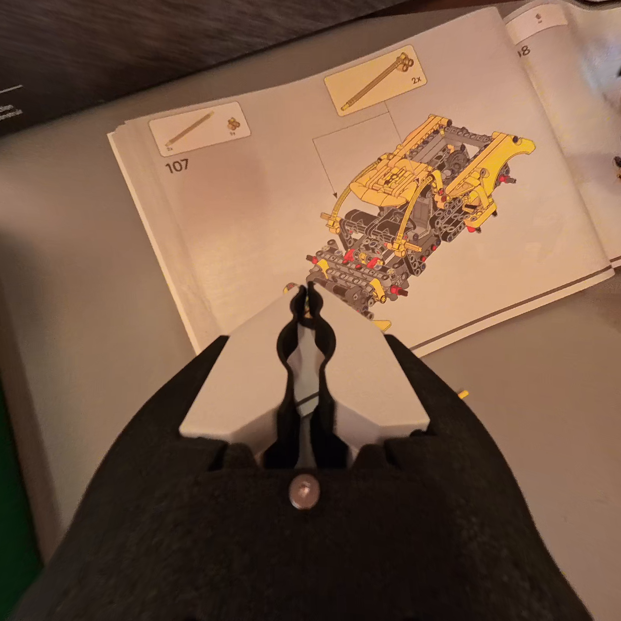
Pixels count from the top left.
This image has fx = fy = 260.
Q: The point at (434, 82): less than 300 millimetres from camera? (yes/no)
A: yes
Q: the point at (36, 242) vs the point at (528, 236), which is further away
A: the point at (528, 236)
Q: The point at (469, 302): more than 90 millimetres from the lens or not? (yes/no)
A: yes
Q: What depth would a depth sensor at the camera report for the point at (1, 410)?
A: 126 millimetres
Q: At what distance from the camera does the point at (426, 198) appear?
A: 168 millimetres
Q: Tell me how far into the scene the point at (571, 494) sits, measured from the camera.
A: 173 millimetres
